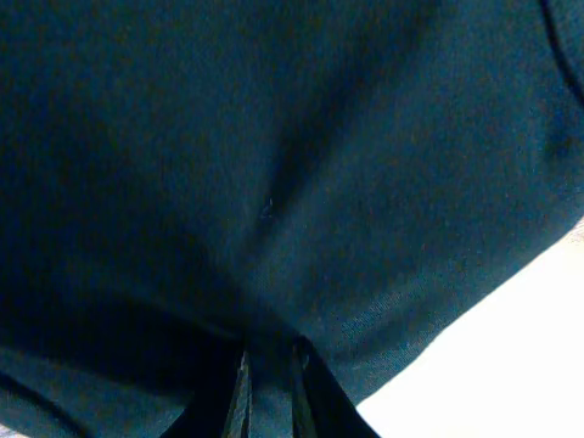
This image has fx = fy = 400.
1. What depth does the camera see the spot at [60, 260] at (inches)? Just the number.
3
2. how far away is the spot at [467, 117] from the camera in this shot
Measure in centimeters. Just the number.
11
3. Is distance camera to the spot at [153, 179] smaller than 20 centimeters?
yes
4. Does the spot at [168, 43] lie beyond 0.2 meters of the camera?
no
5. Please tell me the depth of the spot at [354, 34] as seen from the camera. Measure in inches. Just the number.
4
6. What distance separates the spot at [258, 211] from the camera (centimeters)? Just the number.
9
